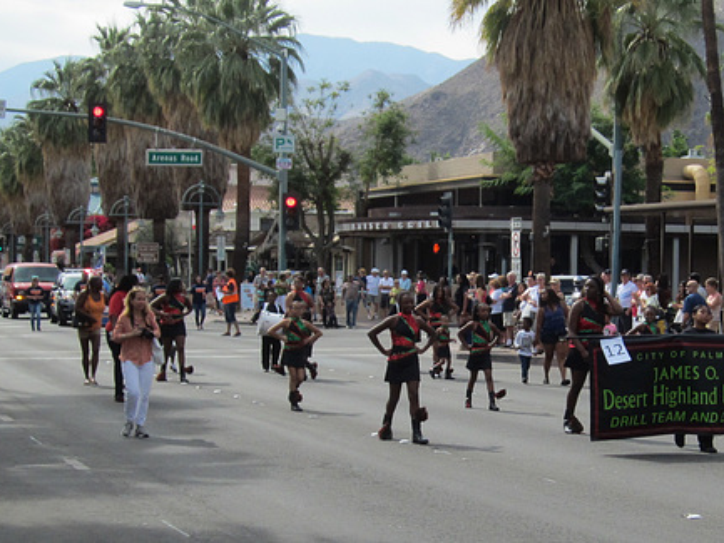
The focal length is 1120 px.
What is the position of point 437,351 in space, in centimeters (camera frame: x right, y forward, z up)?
(138, 2055, -147)

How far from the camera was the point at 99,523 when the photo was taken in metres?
8.20

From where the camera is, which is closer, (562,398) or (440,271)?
(562,398)

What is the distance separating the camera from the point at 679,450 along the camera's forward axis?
12.0 metres

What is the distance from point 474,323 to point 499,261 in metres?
35.6

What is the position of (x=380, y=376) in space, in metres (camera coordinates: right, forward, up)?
(0.34, 20.80, -1.95)

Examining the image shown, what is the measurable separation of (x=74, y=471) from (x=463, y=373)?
40.8 ft

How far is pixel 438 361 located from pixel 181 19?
3041cm

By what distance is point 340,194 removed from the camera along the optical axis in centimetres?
6331

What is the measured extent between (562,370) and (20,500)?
1180 centimetres

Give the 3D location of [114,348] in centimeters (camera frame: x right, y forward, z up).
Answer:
(-354, 1634, -110)

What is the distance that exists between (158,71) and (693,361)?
38.7m

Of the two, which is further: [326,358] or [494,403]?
[326,358]

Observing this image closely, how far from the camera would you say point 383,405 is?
52.9ft

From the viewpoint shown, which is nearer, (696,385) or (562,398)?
(696,385)

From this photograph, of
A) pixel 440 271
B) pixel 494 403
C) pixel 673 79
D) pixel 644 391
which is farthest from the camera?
pixel 440 271

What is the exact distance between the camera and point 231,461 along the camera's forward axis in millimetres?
11019

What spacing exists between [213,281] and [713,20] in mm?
21692

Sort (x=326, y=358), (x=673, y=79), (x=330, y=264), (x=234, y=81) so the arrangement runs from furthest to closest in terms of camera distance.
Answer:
(x=330, y=264) > (x=234, y=81) > (x=673, y=79) > (x=326, y=358)

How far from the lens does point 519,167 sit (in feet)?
173

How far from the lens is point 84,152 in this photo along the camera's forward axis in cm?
6237

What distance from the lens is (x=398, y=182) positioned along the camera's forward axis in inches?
2399

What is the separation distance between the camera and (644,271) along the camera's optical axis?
172 ft
